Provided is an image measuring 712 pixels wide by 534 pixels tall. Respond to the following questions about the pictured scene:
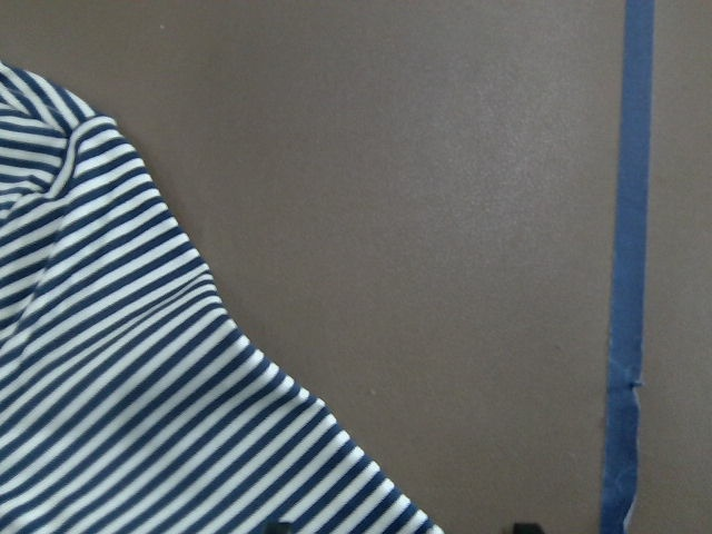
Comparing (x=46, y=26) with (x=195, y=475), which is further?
(x=46, y=26)

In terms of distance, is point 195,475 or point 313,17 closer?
point 195,475

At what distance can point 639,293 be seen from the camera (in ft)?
0.53

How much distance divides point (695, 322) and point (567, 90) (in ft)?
0.29

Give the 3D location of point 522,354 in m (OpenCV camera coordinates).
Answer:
(0.051, 0.028, 0.160)

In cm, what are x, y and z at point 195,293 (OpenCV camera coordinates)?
(-5.2, 0.9, 16.6)

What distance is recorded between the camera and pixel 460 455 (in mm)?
155

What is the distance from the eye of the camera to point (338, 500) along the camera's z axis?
0.500 feet

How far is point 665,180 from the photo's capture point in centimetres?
17.0

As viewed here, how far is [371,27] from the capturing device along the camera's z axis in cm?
18.9

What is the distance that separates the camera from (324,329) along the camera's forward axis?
16.5 cm

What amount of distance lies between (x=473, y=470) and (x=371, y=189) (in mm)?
94

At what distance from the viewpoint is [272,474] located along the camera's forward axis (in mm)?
155

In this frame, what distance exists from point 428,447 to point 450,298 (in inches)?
1.82

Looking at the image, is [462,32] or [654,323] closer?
[654,323]

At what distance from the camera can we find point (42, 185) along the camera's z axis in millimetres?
178

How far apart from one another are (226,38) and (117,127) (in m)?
0.05

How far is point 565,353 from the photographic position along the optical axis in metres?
0.16

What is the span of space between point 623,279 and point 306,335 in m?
0.10

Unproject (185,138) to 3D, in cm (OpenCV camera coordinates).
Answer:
(-6.1, -4.5, 18.4)

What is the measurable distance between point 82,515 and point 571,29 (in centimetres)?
22.8
